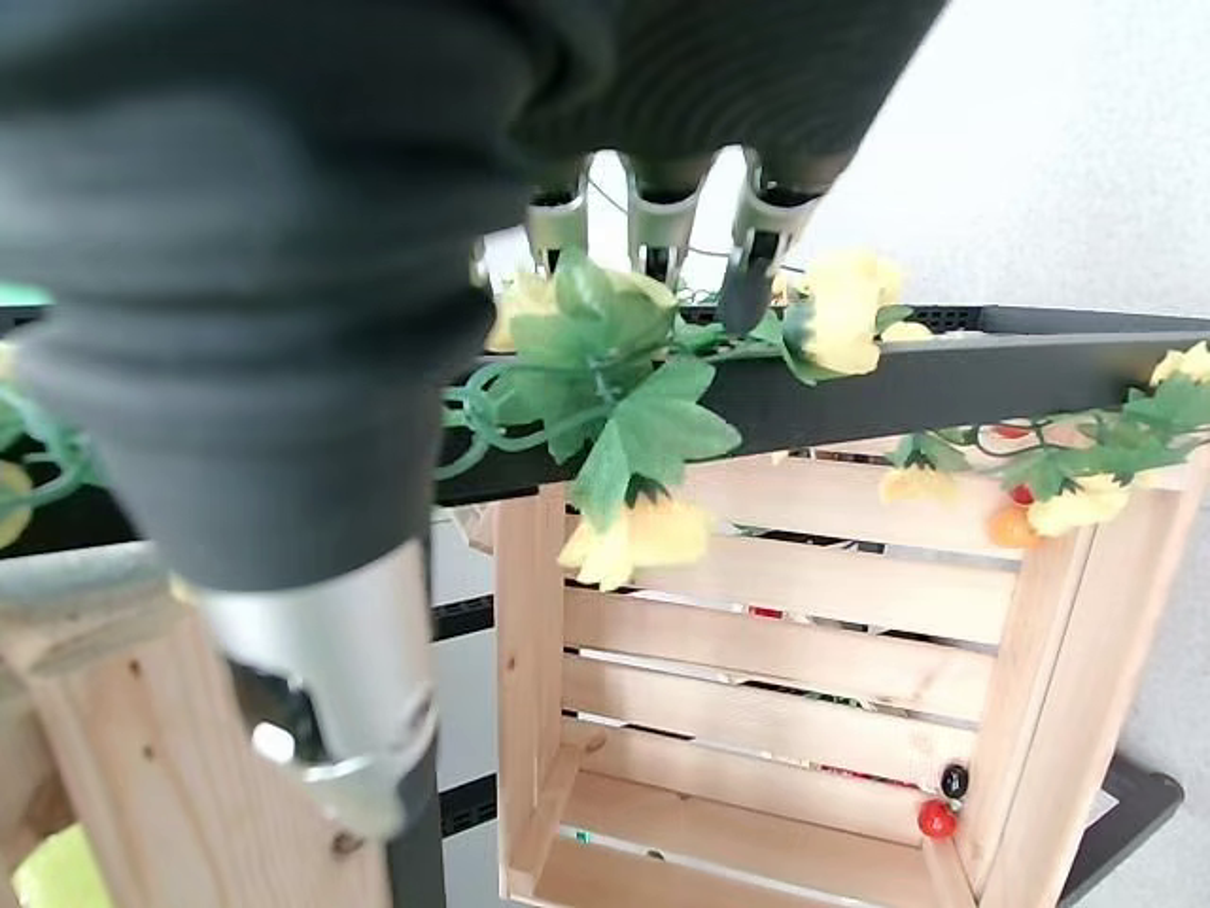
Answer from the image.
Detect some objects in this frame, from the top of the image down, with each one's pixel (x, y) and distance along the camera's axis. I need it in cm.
artificial flower garland: [604, 367]; 16.4 cm
orange ball: [1008, 526]; 49.5 cm
wooden crate: [933, 719]; 53.8 cm
wooden crate: [120, 719]; 12.6 cm
small black ball: [955, 780]; 53.7 cm
red ball: [936, 820]; 54.1 cm

